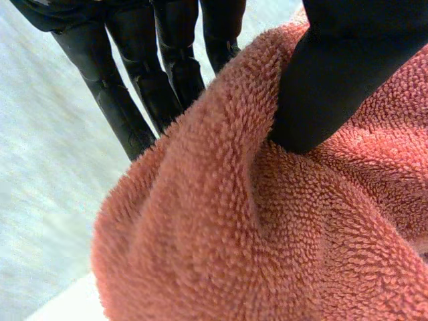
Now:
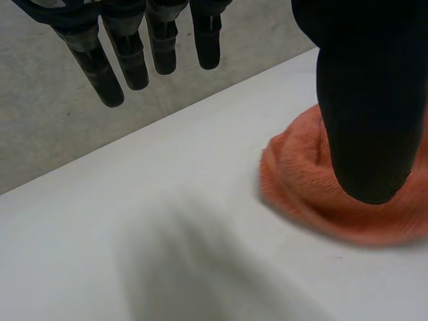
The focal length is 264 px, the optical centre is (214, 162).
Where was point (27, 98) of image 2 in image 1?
out of view
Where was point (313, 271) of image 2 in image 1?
out of view
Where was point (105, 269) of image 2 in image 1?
out of view
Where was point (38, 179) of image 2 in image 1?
out of view
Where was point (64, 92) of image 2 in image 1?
out of view
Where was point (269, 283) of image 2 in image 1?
out of view
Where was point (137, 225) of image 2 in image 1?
out of view
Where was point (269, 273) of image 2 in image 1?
out of view
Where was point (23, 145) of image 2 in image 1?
out of view
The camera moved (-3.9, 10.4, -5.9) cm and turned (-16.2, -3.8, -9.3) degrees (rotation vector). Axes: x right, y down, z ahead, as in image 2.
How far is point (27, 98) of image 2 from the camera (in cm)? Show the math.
Same point in image 1: out of view, so can't triangulate
Estimated depth ≈ 54.4 cm
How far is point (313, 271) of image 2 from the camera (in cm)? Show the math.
Same point in image 1: out of view, so can't triangulate
Estimated depth ≈ 20.4 cm
